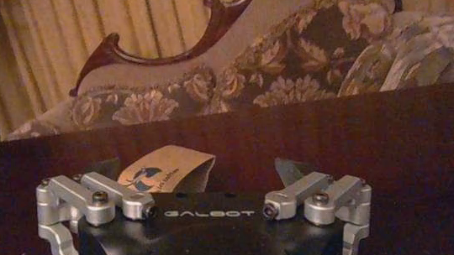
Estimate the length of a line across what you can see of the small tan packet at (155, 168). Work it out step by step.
True size ≈ 7.4 cm
Edges: (125, 168), (210, 168)
Size in pixels = 210 - 125 = 85 px
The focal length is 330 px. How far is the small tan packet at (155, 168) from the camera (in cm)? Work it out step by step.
Depth = focal length · true size / size in pixels = 330 · 7.4 / 85 = 28.7 cm
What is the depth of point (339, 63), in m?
1.236
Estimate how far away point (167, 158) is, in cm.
29.2
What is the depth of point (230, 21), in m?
1.613
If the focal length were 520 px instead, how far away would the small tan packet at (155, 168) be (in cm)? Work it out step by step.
Depth = focal length · true size / size in pixels = 520 · 7.4 / 85 = 45.3 cm
